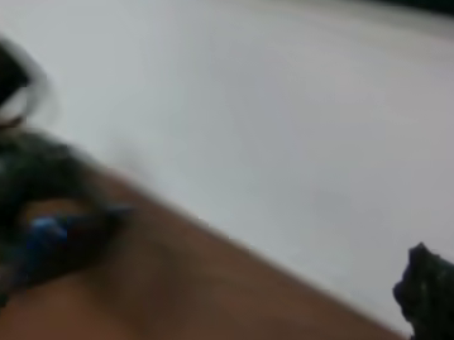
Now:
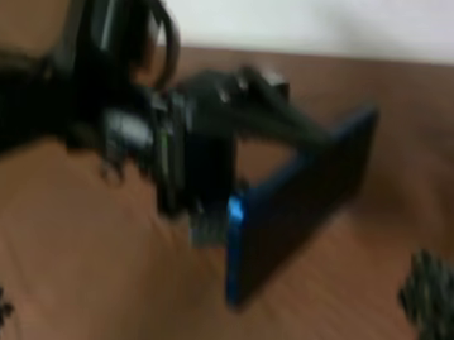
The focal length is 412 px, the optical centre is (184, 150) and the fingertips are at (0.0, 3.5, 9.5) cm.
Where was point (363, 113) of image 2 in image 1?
[127, 207]
